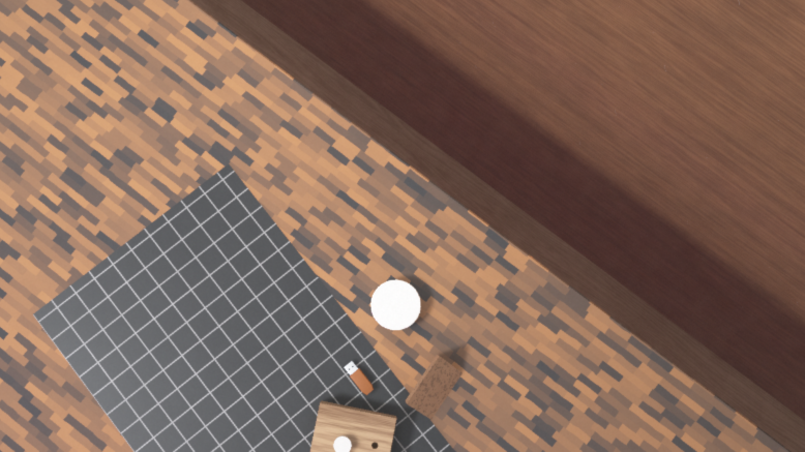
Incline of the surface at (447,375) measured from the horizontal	50°
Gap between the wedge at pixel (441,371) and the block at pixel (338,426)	0.020 m
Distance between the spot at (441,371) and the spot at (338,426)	0.133 m
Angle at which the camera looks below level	83°
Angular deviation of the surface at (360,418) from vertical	90°
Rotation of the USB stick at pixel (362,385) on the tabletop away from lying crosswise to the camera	51°
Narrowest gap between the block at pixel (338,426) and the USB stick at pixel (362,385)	0.017 m
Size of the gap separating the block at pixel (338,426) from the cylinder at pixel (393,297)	0.098 m
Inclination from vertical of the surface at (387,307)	90°
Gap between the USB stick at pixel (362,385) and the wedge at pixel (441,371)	0.040 m
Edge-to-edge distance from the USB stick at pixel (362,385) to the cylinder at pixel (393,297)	0.054 m
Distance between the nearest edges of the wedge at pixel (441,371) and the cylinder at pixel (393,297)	0.047 m
